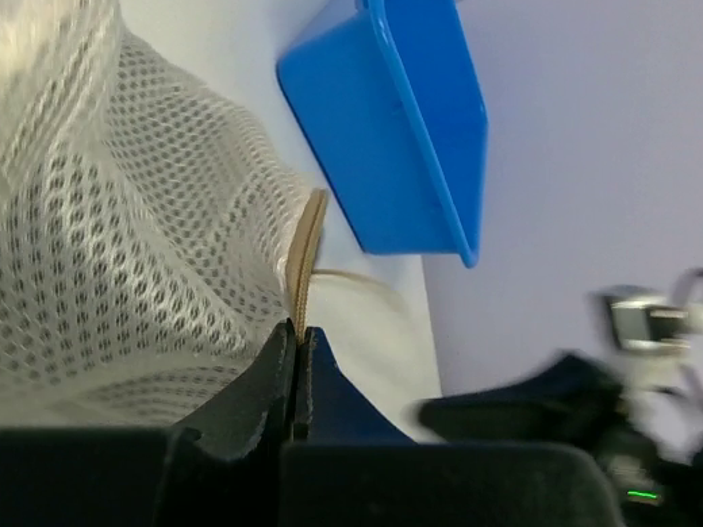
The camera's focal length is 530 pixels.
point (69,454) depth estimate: 3.2 cm.
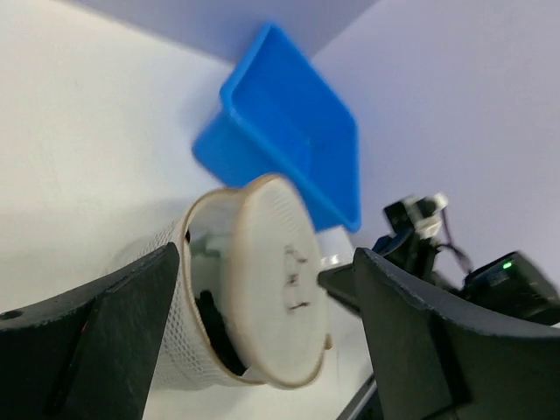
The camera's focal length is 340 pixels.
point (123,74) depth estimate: 48.9 cm.
